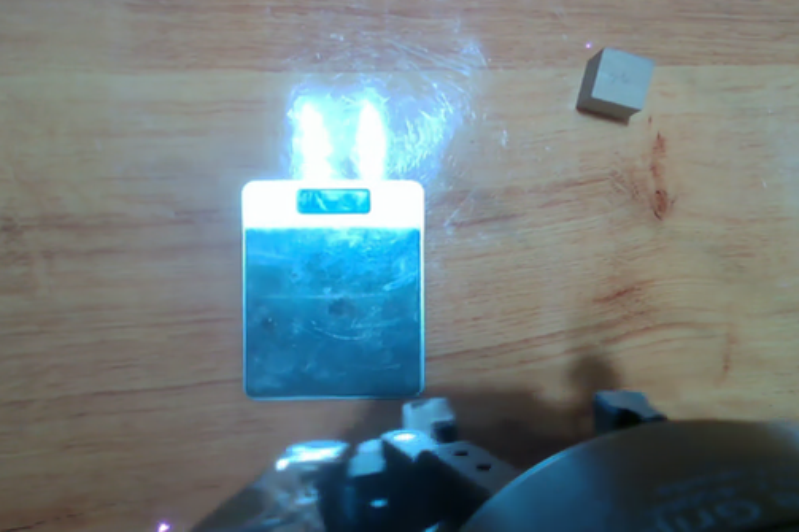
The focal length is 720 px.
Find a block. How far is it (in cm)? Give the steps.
Pixel: (618, 70)
Edge pixels: (607, 115), (624, 52)
Size in pixels = sqrt((624 - 607)^2 + (115 - 52)^2) = 65 px
Physical size: about 3.6 cm
Distance from the camera = focal length * physical size / size in pixels = 720 * 3.6 / 65 = 39.9 cm
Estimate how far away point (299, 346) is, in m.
0.417
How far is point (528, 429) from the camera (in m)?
0.430
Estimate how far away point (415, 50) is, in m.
0.429
